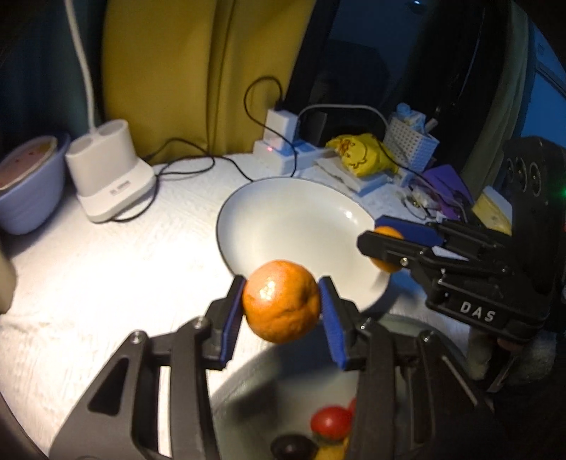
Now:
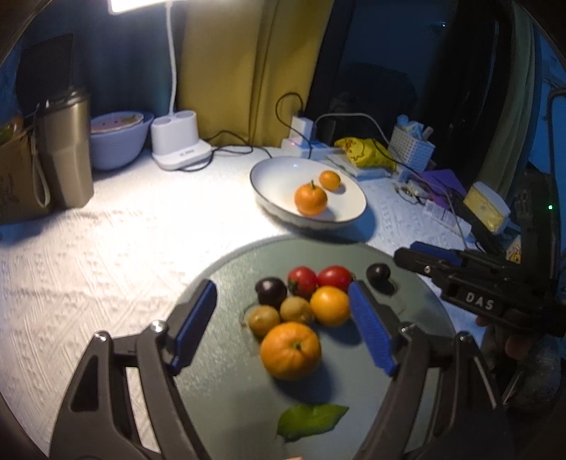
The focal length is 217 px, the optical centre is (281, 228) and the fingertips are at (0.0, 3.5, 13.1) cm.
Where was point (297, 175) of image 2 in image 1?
[283, 209]
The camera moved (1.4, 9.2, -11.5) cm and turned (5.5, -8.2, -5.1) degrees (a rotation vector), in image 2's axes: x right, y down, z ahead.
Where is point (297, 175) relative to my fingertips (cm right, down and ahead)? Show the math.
Same point in image 1: (283, 209)
Lens distortion: small
Without the rotation = (283, 209) rotated by (-5.5, 8.2, 5.1) degrees = (315, 231)
Parallax in y = 231 − 175 = 56 px
Pixels from centre = 231 − 228 = 3 px
Depth = (focal length × move down − pixels from centre × move ahead) / parallax = (217 × 9.2 − 3 × (-11.5)) / 56 = (1996.4 − (-34.5)) / 56 = 2030.9 / 56 = 36.3 cm
Right of the camera ≈ 2.8 cm
Down from the camera ≈ -9.1 cm
Offset = (right, down, depth) − fingertips = (2.8, -9.1, 36.3) − (0.0, 3.5, 13.1) = (2.8, -12.6, 23.2) cm
Between the fingers? no
